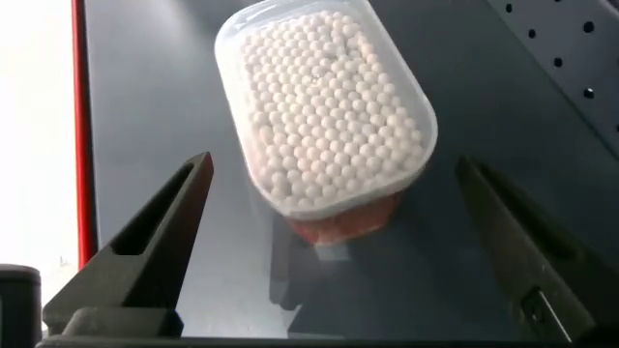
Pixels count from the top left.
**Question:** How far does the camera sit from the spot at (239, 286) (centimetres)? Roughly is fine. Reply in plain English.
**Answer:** From the lens, the spot at (239, 286) is about 16 cm away.

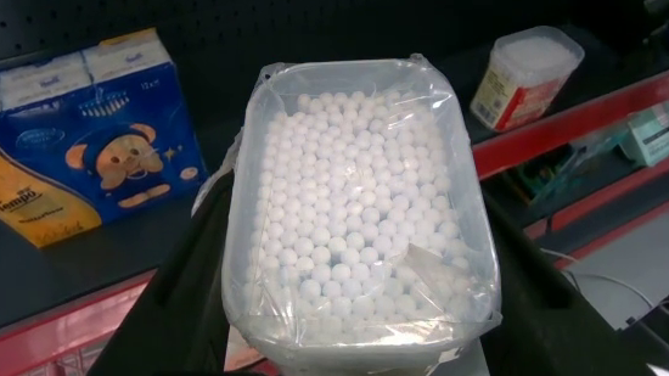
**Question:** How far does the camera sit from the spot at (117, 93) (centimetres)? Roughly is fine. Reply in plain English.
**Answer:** From the lens, the spot at (117, 93) is about 26 cm away.

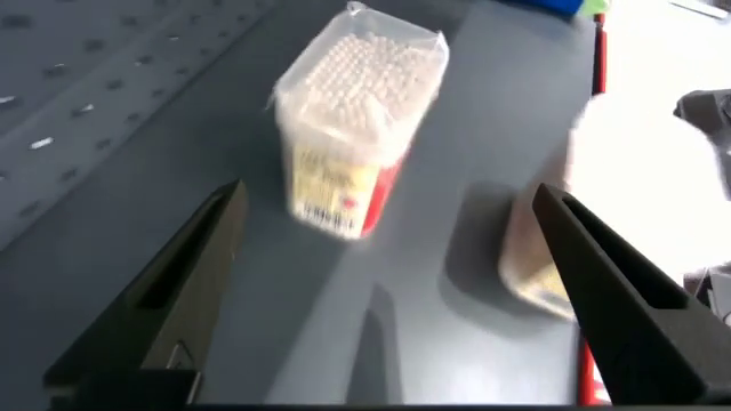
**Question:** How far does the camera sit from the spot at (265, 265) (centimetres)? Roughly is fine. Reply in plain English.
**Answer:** From the lens, the spot at (265, 265) is about 22 cm away.

